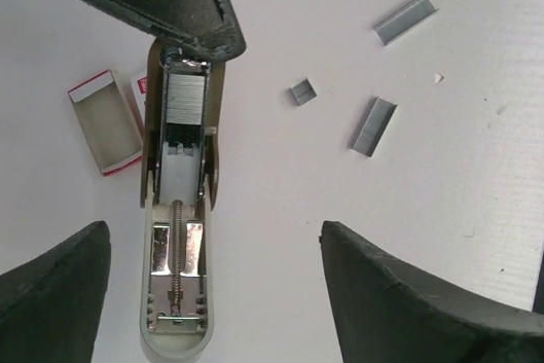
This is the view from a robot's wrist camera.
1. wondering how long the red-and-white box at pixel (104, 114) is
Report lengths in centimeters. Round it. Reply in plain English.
The length of the red-and-white box at pixel (104, 114) is about 7 centimeters.
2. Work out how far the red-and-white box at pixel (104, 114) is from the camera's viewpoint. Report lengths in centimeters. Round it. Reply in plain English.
From the lens, the red-and-white box at pixel (104, 114) is about 32 centimeters away.
